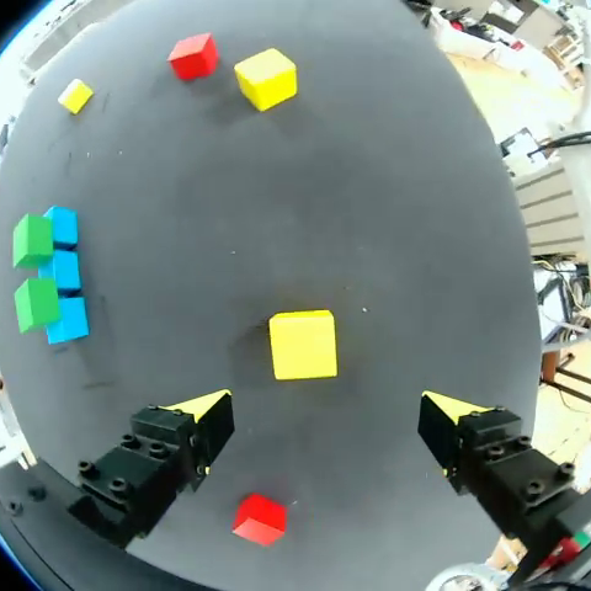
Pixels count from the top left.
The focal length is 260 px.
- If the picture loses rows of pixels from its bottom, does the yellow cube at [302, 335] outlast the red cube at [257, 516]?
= yes
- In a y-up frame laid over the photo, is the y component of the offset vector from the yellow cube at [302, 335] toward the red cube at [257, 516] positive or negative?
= negative
